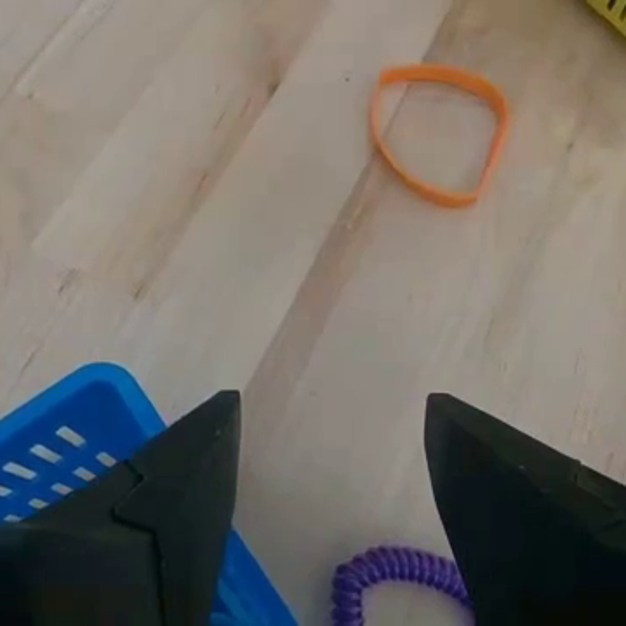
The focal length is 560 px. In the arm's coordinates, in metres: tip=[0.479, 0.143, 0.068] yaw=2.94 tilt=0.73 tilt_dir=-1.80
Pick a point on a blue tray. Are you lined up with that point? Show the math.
Blue tray: pixel (80, 426)
Where the gripper would land if lowered vertically: (318, 458)
Gap right in the picture ~ -0.062 m
Gap up in the picture ~ 0.002 m
Picture right, in the arm's axes = (cos(yaw), sin(yaw)) = (cos(2.94), sin(2.94)) = (-0.980, 0.200)
Picture up, in the arm's axes = (-sin(yaw), cos(yaw)) = (-0.200, -0.980)
Move = gap right * picture right + gap up * picture up = -0.062 * (-0.980, 0.200) + 0.002 * (-0.200, -0.980) = (0.060, -0.014) m
Target = tip + move = (0.479, 0.143) + (0.060, -0.014) = (0.539, 0.129) m
Distance to move = sqrt(0.060**2 + (-0.014)**2) = 0.062 m
Lined up (within 0.02 m)? 0.062 >= 0.02, so no
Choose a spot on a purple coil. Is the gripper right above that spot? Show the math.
Purple coil: pixel (393, 564)
Where the gripper would land if lowered vertically: (318, 458)
Gap right in the picture ~ 0.022 m
Gap up in the picture ~ -0.031 m
Picture right, in the arm's axes = (cos(yaw), sin(yaw)) = (cos(2.94), sin(2.94)) = (-0.980, 0.200)
Picture up, in the arm's axes = (-sin(yaw), cos(yaw)) = (-0.200, -0.980)
Move = gap right * picture right + gap up * picture up = 0.022 * (-0.980, 0.200) + (-0.031) * (-0.200, -0.980) = (-0.015, 0.035) m
Target = tip + move = (0.479, 0.143) + (-0.015, 0.035) = (0.464, 0.178) m
Distance to move = sqrt((-0.015)**2 + 0.035**2) = 0.038 m
Lined up (within 0.02 m)? 0.038 >= 0.02, so no
